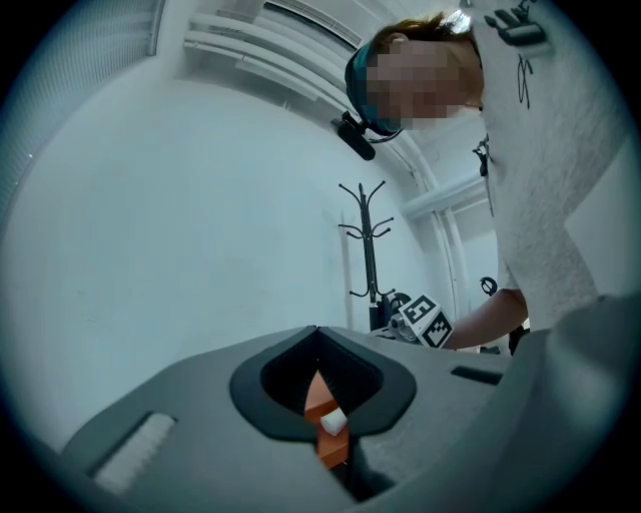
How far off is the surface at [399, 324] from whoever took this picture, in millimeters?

Somewhere near 249 mm.

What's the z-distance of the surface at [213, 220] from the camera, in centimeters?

About 59.7 cm.

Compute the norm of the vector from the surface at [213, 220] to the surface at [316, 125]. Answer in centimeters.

138.9 cm

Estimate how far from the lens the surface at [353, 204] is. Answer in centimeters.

117.9 cm or so.

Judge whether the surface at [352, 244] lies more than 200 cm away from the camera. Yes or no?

no

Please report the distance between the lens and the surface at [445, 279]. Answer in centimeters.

Close to 142.7 cm.

